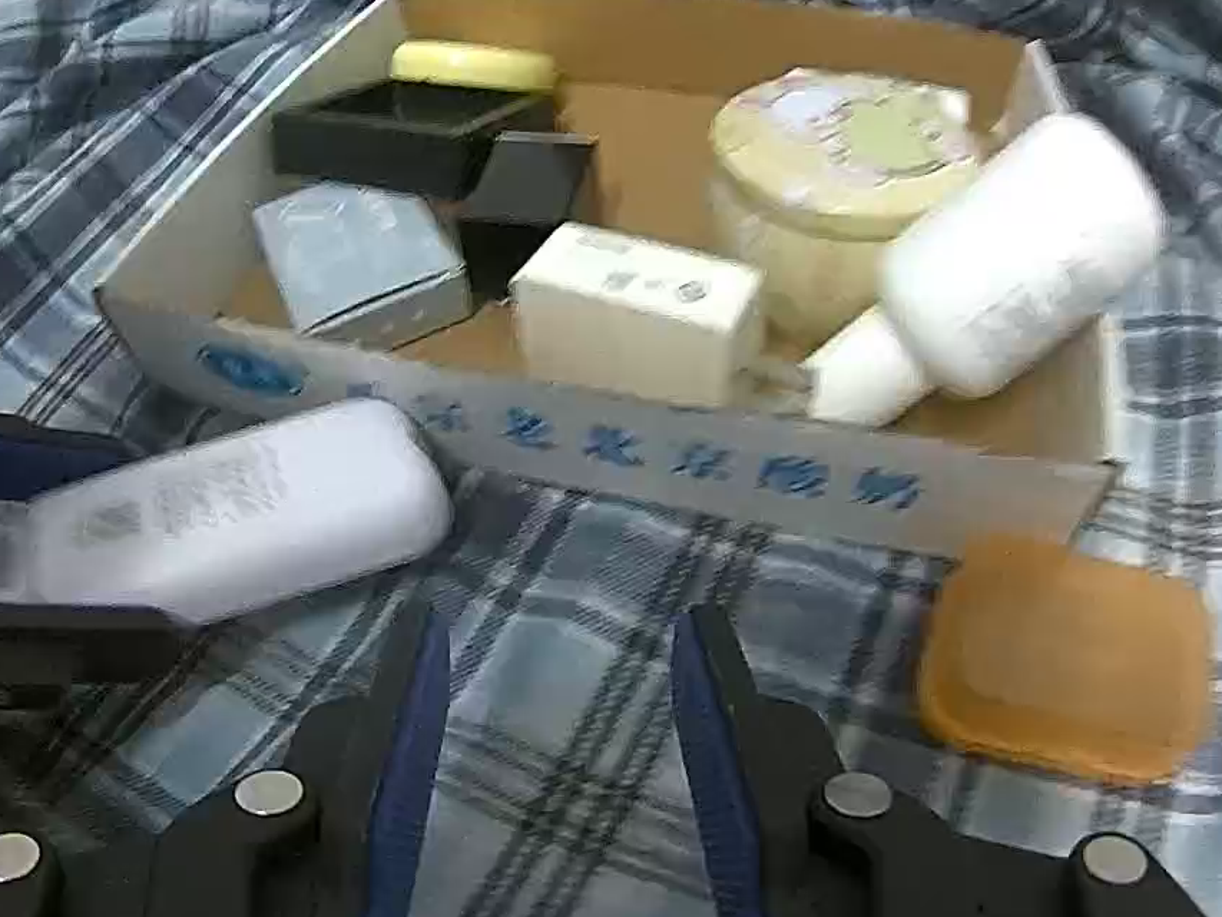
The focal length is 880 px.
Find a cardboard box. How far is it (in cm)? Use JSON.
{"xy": [1026, 462], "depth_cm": 14.2}
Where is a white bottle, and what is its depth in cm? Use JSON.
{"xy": [1057, 222], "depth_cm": 14.6}
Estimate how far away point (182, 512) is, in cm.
16.5
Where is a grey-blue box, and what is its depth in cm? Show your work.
Position in the image: (366, 268)
Edge pixels: (280, 294), (442, 231)
Apparent span = √((442 − 280)² + (294 − 231)²) = 174 px
Physical span ≈ 4.6 cm
Distance = focal length × physical span / apparent span = 880 × 4.6 / 174 = 23.3 cm
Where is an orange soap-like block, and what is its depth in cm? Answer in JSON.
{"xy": [1066, 662], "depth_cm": 13.6}
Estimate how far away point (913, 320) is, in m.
0.164
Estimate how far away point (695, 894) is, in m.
0.136
